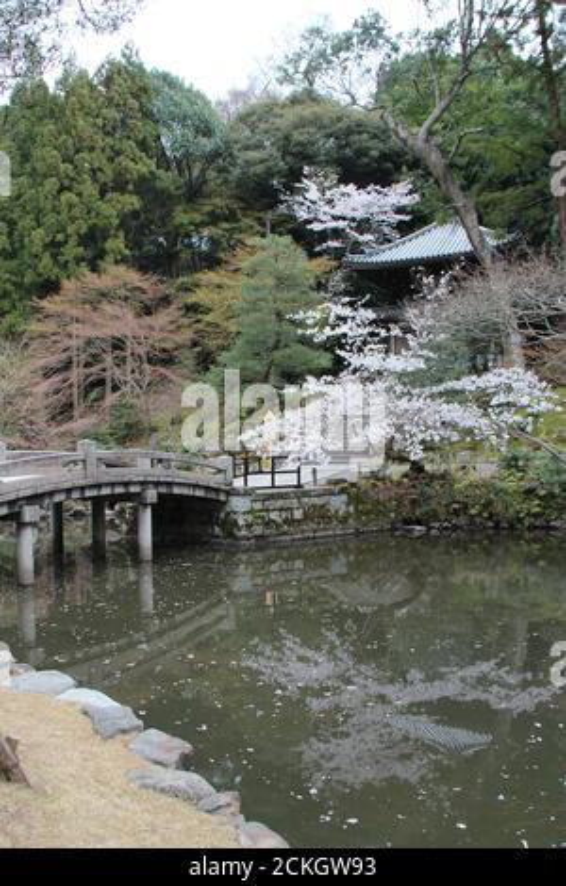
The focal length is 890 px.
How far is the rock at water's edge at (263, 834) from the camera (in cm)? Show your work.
Opposite edges: (239, 839), (287, 842)
Real size ≈ 30.1 cm
Size in pixels = √((287 - 239)² + (842 - 839)²) = 48 px
Depth = focal length × real size / size in pixels = 890 × 30.1 / 48 = 558.1 cm
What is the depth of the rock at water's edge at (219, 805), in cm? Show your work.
Opposite edges: (198, 804), (240, 804)
Real size ≈ 27.8 cm
Size in pixels = 240 - 198 = 42 px
Depth = focal length × real size / size in pixels = 890 × 27.8 / 42 = 589.1 cm
